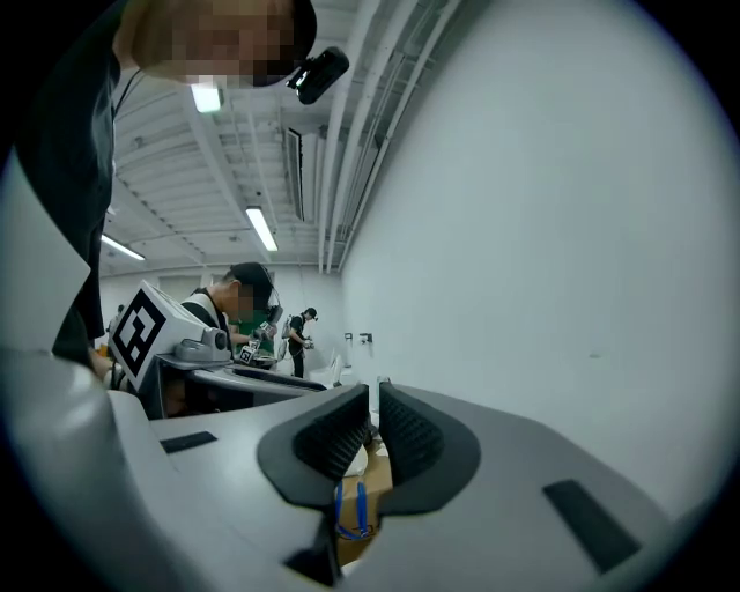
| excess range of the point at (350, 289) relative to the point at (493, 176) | 8.1 feet |
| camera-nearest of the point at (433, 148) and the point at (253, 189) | The point at (433, 148) |
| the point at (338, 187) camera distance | 5.3 feet |
